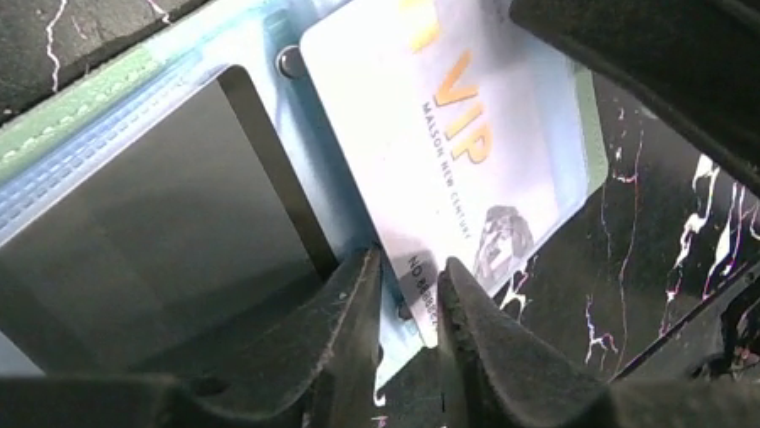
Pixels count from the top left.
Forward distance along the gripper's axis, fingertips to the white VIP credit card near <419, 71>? approx. 24 millimeters
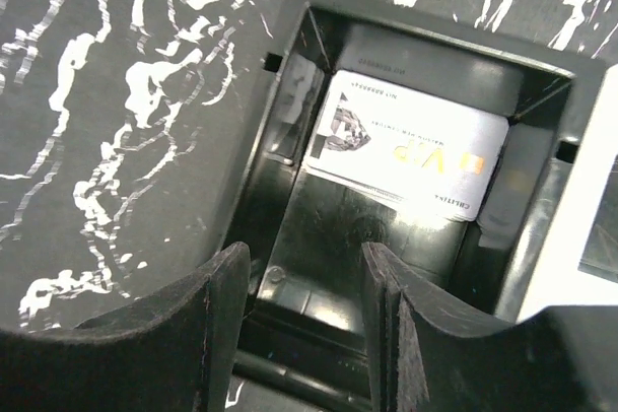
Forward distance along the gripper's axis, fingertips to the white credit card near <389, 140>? approx. 74 millimeters
